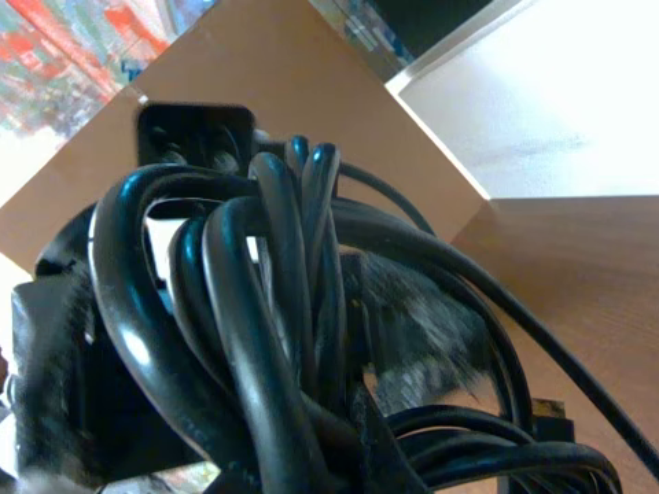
From the lens, the point at (126, 59) is about 2487 mm away.
Seen from the camera, the point at (44, 22) lies at a depth of 2369 mm.
Looking through the camera, the point at (80, 240) is about 222 mm away.
